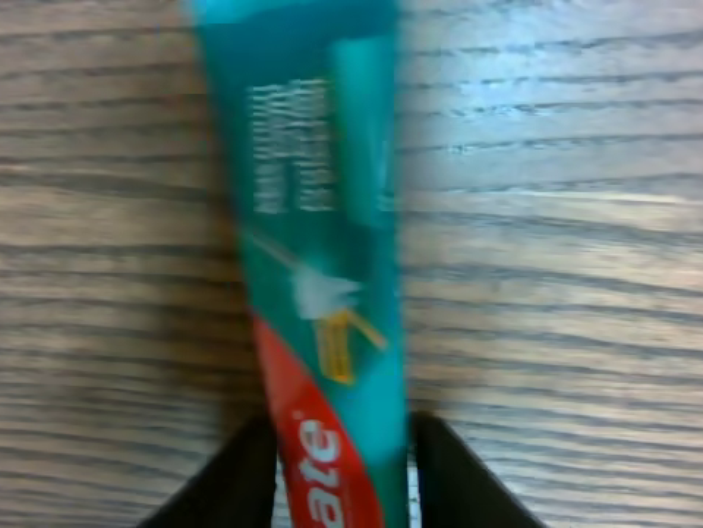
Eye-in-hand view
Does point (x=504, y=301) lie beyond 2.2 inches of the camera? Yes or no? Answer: yes
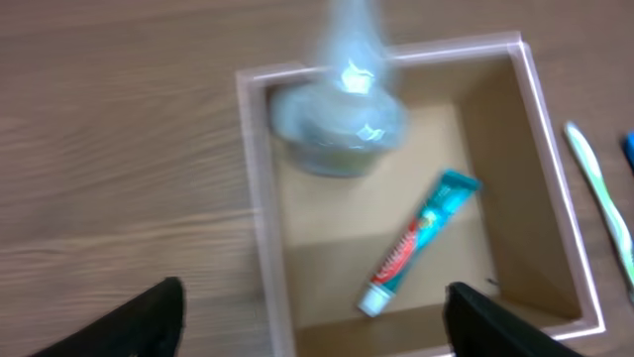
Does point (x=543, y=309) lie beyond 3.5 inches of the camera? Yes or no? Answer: yes
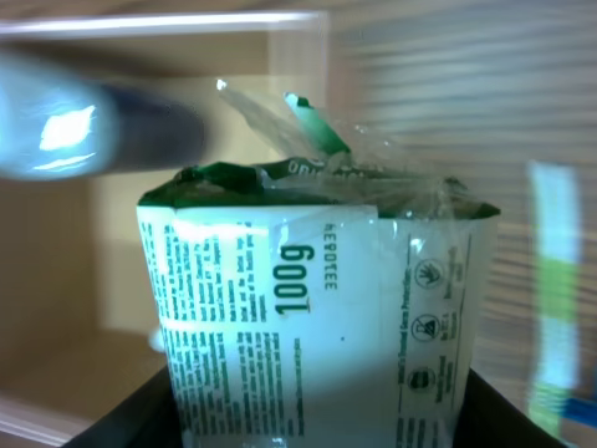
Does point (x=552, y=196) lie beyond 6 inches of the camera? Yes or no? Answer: yes
